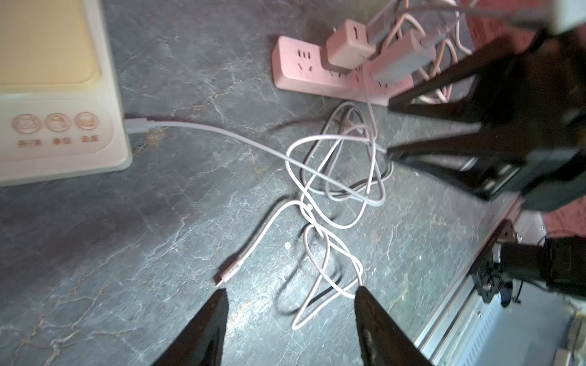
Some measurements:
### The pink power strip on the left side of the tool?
no

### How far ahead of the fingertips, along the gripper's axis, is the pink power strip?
about 18.8 centimeters

